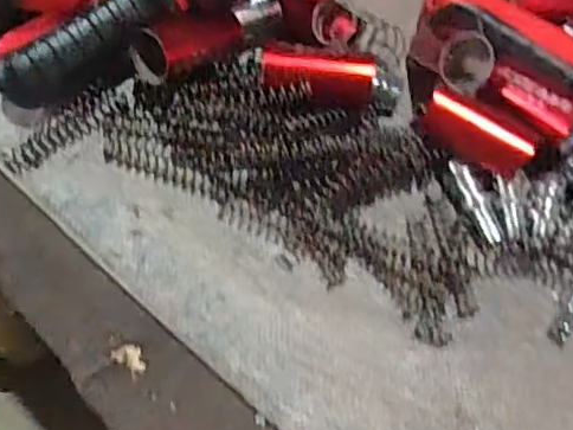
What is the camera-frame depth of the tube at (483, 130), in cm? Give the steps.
Opposite edges: (424, 104), (534, 159)
Actual size across the line of sight ≈ 6.9 cm
Apparent size = √((534 − 424)² + (159 − 104)²) = 123 px
Focal length ≈ 670 px
Depth = focal length × actual size / apparent size = 670 × 6.9 / 123 = 37.6 cm
